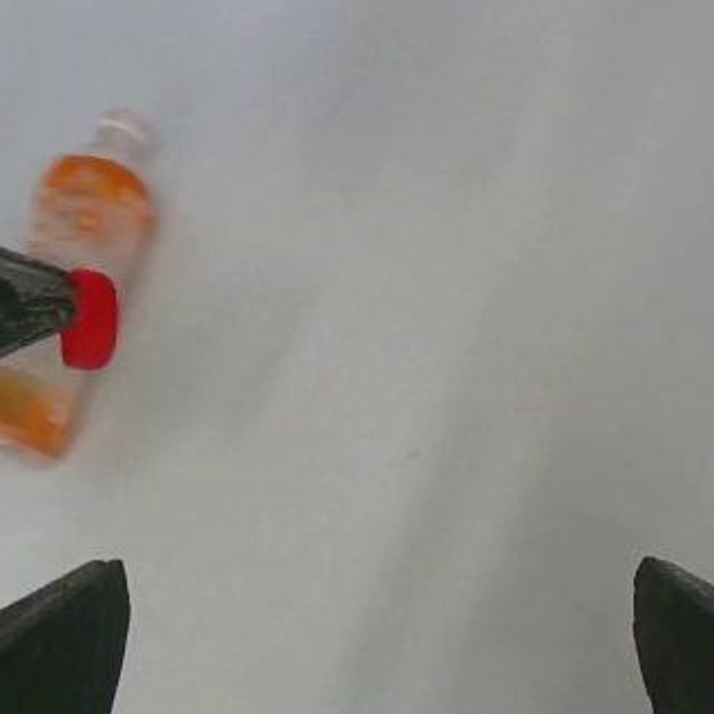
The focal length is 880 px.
Which vertical line of a 3x3 composition grid lies farther from the orange bottle seen at column 94, row 210: right or left?
Right
Which way, left or right, should you tell someone standing in front of the camera and facing it to turn so the orange bottle seen at column 94, row 210 is straight ahead?
Right
